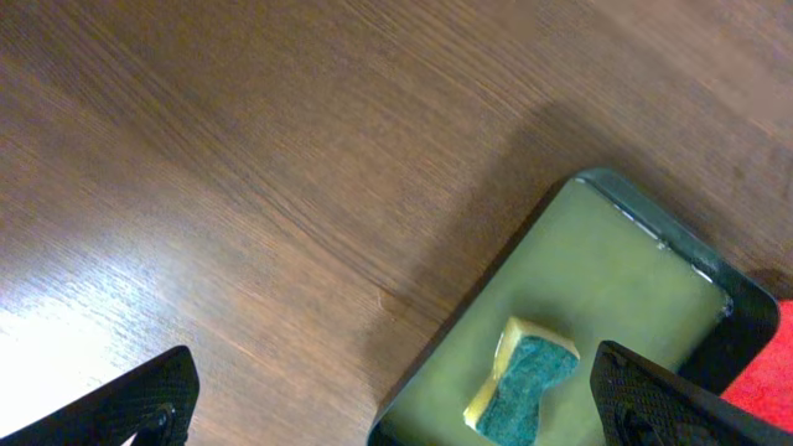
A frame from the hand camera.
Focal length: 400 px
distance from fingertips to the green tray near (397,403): 25.9 cm
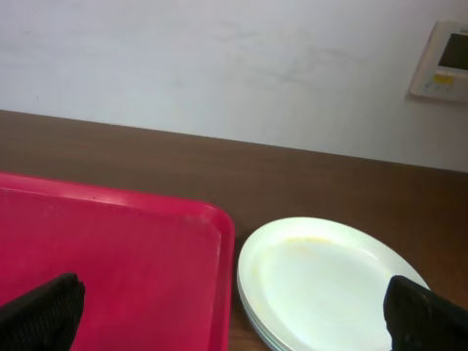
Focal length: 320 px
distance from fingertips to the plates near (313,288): 25.1 cm
